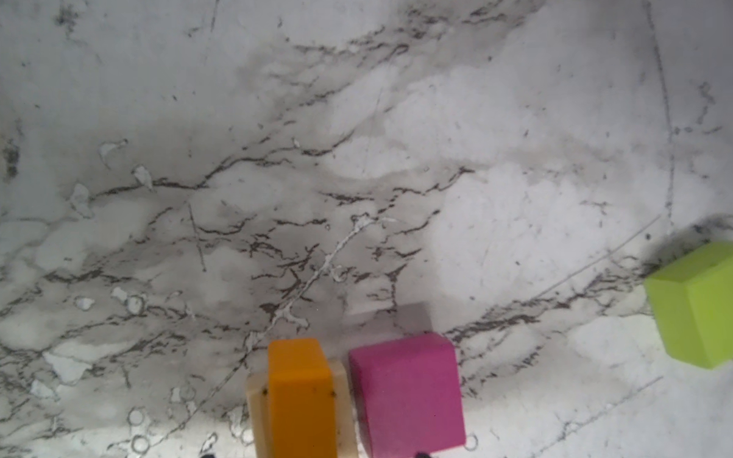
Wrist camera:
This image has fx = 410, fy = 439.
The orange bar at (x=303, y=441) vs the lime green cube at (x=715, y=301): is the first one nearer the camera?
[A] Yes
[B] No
[A]
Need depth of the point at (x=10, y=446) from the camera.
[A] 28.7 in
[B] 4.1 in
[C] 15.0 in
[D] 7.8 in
[B]
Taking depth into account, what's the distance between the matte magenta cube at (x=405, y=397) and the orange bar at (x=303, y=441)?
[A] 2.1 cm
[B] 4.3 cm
[B]
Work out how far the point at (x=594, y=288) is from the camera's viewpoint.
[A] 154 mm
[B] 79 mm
[A]
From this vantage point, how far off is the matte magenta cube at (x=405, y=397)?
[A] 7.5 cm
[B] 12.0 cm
[B]
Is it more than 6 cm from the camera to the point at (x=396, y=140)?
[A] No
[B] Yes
[B]
